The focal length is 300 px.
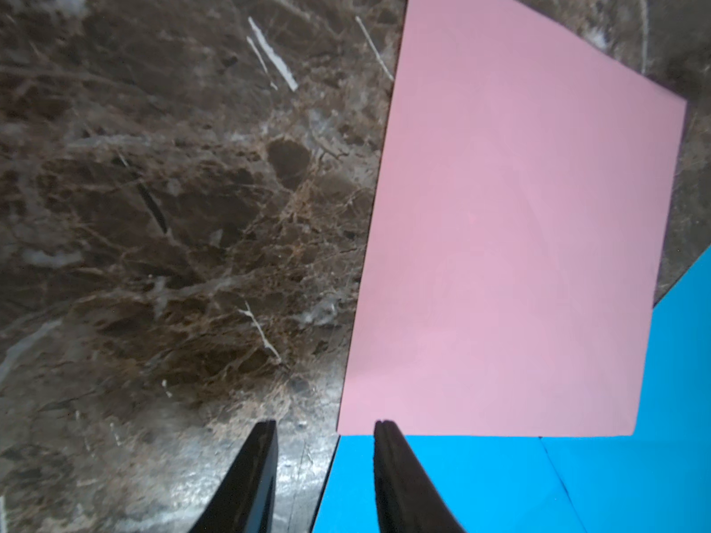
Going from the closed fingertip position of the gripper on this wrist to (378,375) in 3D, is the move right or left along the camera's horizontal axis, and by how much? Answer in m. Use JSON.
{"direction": "right", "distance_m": 0.019}

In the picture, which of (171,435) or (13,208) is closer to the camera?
(13,208)

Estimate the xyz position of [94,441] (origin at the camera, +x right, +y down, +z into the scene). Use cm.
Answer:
(-8.7, 5.5, 9.0)

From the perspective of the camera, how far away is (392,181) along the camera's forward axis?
0.13 m

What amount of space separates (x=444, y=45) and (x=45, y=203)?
0.16 metres

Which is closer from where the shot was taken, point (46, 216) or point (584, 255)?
point (46, 216)

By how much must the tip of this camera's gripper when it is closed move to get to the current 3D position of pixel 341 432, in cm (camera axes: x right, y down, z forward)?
(0.4, 1.4, 2.9)

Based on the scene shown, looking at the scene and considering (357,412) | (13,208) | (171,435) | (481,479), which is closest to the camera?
(13,208)

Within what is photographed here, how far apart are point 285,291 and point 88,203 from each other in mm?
69

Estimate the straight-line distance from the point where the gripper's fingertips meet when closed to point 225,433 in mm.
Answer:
41

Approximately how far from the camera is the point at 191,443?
102 millimetres

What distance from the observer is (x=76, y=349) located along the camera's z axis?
8.6cm

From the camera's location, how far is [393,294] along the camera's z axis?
129 mm

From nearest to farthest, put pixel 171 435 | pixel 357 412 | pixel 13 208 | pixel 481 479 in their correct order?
1. pixel 13 208
2. pixel 171 435
3. pixel 357 412
4. pixel 481 479

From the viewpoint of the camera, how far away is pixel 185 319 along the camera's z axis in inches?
3.88

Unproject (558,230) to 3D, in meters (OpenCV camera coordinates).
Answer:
(0.102, -0.017, 0.164)

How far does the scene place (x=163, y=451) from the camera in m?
0.10

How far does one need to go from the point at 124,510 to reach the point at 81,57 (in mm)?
140

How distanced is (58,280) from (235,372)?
6.3 cm

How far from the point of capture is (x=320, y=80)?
0.369 feet

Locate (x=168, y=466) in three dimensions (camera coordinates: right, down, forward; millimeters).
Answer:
(-67, 67, 99)

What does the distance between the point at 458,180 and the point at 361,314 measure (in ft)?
0.23

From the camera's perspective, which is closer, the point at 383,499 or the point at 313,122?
the point at 383,499

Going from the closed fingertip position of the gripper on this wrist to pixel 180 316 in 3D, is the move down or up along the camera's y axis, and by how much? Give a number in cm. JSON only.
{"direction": "up", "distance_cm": 3.4}

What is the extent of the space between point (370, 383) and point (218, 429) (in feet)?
0.20

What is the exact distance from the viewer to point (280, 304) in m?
0.11

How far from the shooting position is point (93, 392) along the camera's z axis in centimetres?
8.9
